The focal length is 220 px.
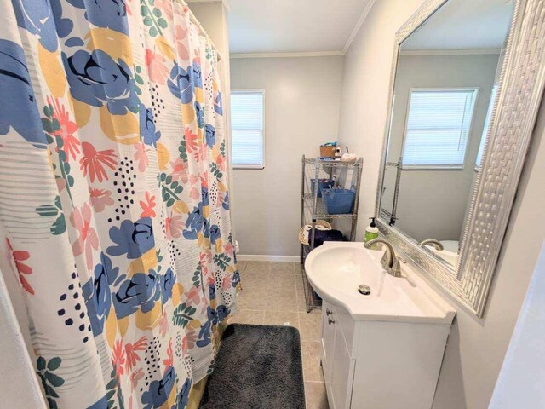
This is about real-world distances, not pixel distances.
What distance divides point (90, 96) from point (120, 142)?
0.40 ft

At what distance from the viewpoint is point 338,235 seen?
2.15 meters

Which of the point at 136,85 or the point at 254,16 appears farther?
the point at 254,16

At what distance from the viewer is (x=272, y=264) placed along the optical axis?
2.83 m

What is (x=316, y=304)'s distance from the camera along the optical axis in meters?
2.12

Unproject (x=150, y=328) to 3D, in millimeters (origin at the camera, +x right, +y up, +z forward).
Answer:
(-395, -401, 704)

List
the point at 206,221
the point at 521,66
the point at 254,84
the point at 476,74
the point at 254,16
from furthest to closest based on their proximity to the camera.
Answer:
the point at 254,84 > the point at 254,16 > the point at 206,221 > the point at 476,74 > the point at 521,66

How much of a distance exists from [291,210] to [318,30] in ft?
5.96

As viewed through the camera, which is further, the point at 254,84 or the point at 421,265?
the point at 254,84

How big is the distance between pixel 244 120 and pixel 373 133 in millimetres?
1578

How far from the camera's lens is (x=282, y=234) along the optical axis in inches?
111

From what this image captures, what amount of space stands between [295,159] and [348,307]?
2031 millimetres

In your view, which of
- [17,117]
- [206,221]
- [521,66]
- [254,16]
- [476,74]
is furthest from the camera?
[254,16]

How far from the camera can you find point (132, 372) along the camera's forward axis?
71cm

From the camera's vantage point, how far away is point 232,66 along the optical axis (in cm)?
246

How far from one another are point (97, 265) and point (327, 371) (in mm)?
1300

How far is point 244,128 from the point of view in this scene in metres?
2.60

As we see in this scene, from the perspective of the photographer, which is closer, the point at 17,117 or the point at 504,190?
the point at 17,117

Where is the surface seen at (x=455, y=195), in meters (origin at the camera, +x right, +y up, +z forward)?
(0.65, 0.03, 0.77)

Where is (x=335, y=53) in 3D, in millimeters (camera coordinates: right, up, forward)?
(677, 1613, 2322)

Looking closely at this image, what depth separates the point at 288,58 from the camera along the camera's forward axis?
7.82ft

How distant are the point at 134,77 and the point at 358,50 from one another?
1.91 m

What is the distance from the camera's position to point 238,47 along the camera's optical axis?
225 cm
